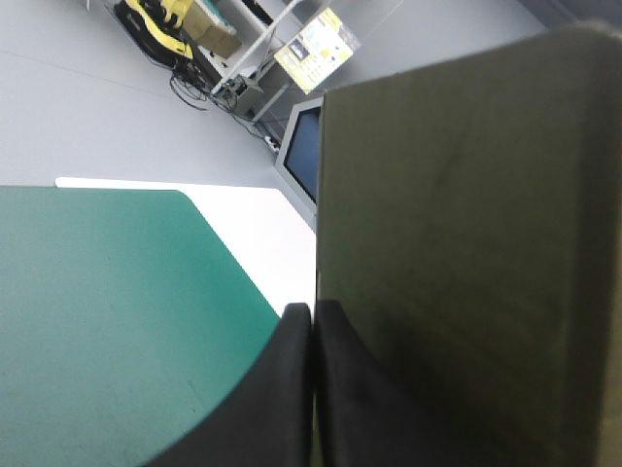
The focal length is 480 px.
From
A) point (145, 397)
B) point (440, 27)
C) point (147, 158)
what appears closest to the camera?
point (145, 397)

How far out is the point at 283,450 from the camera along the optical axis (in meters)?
0.061

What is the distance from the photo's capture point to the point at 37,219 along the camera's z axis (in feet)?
2.038

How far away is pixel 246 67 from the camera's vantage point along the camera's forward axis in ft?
14.980

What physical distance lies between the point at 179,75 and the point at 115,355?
153.95 inches

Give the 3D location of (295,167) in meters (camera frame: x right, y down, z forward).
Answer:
(-0.102, -0.370, 4.251)

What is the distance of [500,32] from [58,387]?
4.272 meters

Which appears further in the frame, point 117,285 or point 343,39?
point 343,39

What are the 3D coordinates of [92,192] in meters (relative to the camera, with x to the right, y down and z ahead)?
(-0.330, -0.027, 0.745)

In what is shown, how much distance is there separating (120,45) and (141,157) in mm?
1408

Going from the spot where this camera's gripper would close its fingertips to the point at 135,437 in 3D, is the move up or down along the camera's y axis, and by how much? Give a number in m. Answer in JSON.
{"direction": "down", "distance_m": 0.208}

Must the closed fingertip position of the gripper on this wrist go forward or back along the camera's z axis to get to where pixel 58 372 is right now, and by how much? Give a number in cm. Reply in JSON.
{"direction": "forward", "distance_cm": 37.6}

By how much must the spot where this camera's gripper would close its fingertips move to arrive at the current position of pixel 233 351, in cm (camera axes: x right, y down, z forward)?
(-11.3, 18.4, 61.2)

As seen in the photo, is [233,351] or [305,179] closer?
[233,351]

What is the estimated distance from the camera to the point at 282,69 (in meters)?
4.638

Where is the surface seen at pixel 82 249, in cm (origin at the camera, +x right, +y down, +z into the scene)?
(-29.8, 5.3, 64.2)

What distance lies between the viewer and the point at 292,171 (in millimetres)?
4277

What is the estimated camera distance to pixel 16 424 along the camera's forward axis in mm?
431

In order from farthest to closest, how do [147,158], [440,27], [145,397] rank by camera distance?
[440,27] → [147,158] → [145,397]

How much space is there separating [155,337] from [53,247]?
0.169m

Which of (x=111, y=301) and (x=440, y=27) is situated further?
(x=440, y=27)

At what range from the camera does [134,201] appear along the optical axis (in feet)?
2.653

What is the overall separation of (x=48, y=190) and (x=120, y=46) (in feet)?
11.266

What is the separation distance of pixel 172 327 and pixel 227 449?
2.116 feet

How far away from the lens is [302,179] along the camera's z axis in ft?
13.783

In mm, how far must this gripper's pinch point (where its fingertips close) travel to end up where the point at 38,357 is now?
476

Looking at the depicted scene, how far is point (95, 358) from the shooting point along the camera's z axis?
0.541 meters
